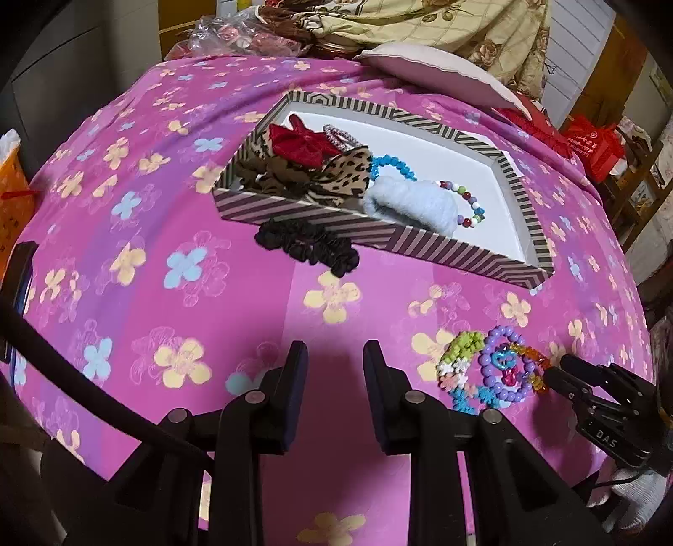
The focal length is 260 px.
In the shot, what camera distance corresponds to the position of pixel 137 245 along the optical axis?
17.4cm

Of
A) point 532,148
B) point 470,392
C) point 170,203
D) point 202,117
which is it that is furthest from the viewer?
point 532,148

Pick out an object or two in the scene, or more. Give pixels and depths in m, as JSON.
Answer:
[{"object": "leopard-print bow", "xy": [343, 174], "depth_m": 0.215}, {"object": "red bow", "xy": [301, 143], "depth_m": 0.217}, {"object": "black ruffled scrunchie", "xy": [307, 246], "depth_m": 0.193}]

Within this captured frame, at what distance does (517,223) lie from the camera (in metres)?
0.264

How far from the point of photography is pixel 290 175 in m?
0.191

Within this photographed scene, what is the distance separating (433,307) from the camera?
0.198 meters

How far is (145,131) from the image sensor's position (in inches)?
10.65

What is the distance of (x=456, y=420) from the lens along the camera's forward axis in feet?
0.231

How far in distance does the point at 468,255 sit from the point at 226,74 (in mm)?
595

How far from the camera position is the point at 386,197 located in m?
0.195

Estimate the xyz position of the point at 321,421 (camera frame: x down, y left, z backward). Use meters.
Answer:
(0.088, 0.010, -0.147)

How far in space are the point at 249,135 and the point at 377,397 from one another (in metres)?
0.245

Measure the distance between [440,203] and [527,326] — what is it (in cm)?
15.1

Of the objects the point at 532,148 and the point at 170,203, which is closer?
the point at 170,203

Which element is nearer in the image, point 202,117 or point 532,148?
point 202,117

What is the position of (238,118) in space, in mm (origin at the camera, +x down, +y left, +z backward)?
(-232, 139, -294)

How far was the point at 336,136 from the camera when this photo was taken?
26.9 cm

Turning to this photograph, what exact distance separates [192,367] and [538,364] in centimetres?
28.7
